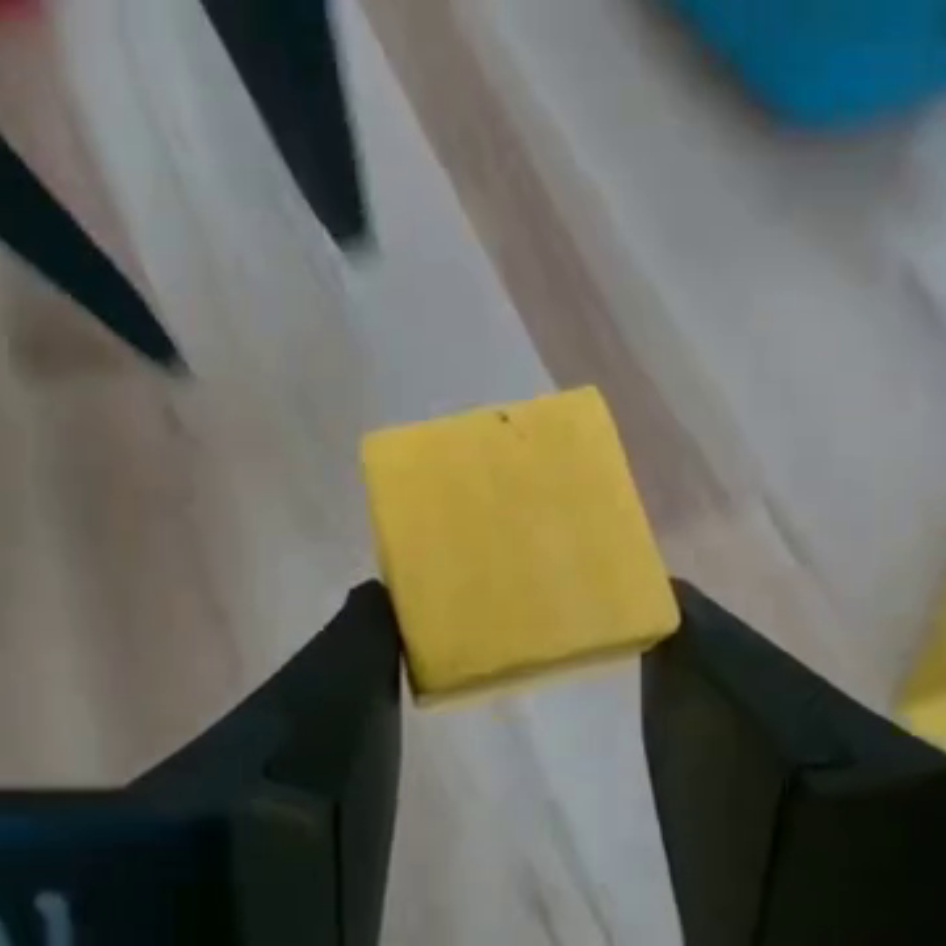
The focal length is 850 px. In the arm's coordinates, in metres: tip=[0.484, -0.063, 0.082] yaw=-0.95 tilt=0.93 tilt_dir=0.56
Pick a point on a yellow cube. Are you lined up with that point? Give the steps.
Yellow cube: pixel (513, 537)
Where the gripper would land if it went straight down: (501, 620)
Gap right in the picture: about -0.001 m
Gap up in the picture: about 0.002 m
Picture right, in the arm's axes = (cos(yaw), sin(yaw)) = (cos(-0.95), sin(-0.95)) = (0.582, -0.813)
Picture up, in the arm's axes = (-sin(yaw), cos(yaw)) = (0.813, 0.582)
Move = gap right * picture right + gap up * picture up = -0.001 * (0.582, -0.813) + 0.002 * (0.813, 0.582) = (0.001, 0.002) m
Target = tip + move = (0.484, -0.063) + (0.001, 0.002) = (0.485, -0.061) m
Distance to move = sqrt(0.001^2 + 0.002^2) = 0.002 m
Lined up (within 0.02 m)? 0.002 < 0.02, so yes
